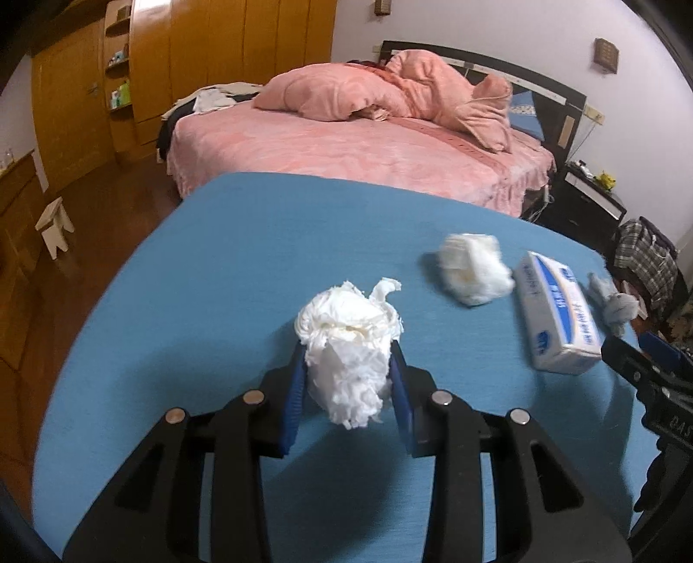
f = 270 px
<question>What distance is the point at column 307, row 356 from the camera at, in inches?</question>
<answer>about 4.0 inches</answer>
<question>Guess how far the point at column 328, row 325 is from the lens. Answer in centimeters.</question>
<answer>about 10.5 centimeters</answer>
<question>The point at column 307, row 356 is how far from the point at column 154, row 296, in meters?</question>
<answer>about 0.150 meters</answer>
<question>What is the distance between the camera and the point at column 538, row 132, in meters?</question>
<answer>about 1.203 meters</answer>
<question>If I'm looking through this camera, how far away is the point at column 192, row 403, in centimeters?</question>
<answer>about 12.0 centimeters</answer>
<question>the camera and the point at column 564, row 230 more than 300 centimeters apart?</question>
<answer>nope</answer>
